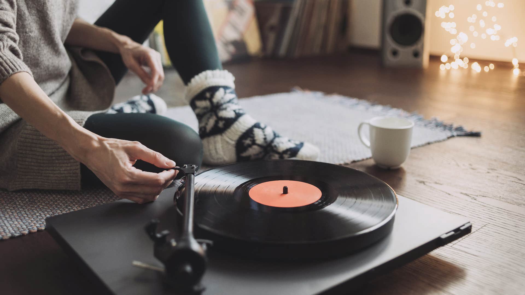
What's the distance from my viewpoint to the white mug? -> About 1.26 m.
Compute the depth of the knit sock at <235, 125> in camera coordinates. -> About 1.30 m.
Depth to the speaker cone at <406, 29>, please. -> About 2.70 m.
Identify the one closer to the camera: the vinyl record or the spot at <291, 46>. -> The vinyl record.
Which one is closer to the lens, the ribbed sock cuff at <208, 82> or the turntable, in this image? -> The turntable.
